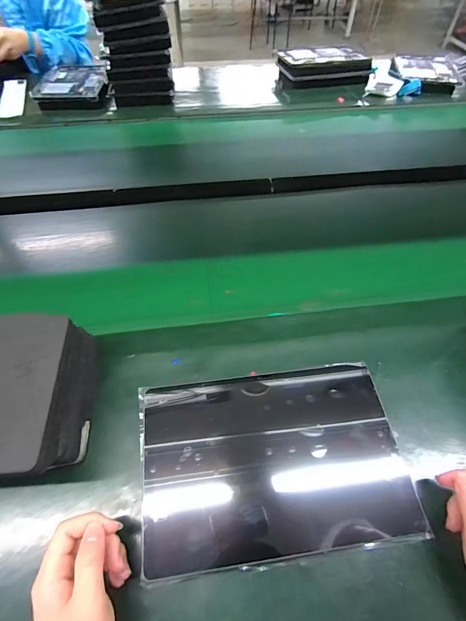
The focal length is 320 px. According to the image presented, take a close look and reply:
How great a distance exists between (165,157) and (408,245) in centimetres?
73.3

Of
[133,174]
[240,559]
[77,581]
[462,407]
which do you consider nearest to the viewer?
[77,581]

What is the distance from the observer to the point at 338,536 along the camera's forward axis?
0.30 metres

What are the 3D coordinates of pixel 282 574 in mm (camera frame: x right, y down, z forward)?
(49, 258, 317)

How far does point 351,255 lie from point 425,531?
0.48 metres

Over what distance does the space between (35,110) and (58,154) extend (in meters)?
0.11

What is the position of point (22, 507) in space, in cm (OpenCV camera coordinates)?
(-21.9, 20.4, 33.6)

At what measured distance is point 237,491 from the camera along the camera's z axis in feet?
1.01

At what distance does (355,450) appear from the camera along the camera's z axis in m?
0.33

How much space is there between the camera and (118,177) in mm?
974

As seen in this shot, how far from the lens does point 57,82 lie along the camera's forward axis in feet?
2.89

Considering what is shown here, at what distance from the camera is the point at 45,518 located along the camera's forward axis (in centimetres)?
33.4

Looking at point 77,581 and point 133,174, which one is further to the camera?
point 133,174

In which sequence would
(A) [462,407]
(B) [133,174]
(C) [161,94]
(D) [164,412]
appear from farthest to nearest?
(B) [133,174] > (C) [161,94] > (A) [462,407] > (D) [164,412]

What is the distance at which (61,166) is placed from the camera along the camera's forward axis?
0.88 meters

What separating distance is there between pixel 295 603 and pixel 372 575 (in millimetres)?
78

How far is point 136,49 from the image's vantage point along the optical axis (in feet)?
2.64

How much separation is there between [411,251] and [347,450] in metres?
0.47

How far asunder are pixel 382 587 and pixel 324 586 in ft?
0.18

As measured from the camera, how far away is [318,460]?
1.066 ft

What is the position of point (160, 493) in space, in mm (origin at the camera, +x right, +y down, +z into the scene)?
(-68, 170, 301)

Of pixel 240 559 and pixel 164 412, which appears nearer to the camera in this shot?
pixel 240 559

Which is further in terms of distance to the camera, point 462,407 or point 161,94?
point 161,94
